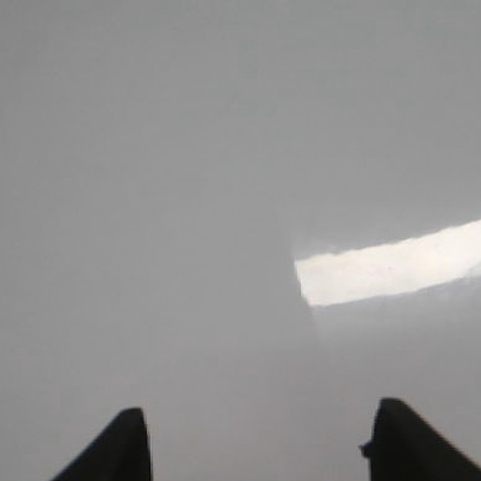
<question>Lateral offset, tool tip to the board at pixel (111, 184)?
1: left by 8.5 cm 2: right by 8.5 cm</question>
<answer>1</answer>
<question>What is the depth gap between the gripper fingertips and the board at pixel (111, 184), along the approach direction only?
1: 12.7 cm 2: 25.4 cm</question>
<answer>2</answer>
